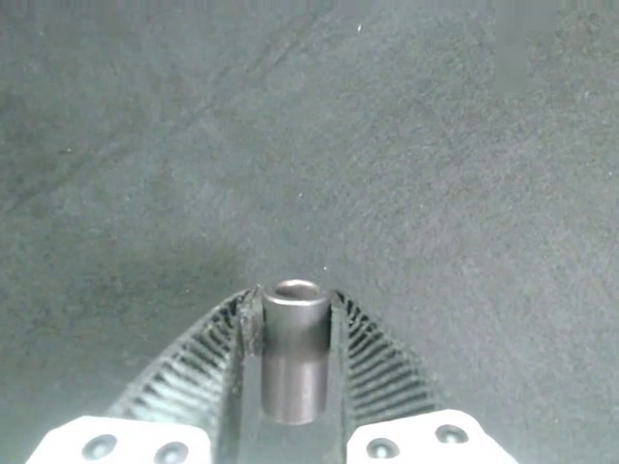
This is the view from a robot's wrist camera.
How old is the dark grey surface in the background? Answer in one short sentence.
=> The photo doesn't show how old the surface is.
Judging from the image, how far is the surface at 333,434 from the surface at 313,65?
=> My estimate is 15.4cm.
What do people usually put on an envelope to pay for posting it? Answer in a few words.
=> A postage stamp
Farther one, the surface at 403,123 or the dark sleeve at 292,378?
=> It's the surface at 403,123.
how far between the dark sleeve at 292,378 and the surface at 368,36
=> Estimated: 13.8cm.
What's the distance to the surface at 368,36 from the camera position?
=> The camera is 18.3cm from the surface at 368,36.
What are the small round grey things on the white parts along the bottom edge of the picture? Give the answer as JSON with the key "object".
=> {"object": "screw or bolt heads"}
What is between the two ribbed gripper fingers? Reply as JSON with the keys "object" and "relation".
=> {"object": "shiny grey metal cylinder with a hollow top", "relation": "between the two gripper fingers"}
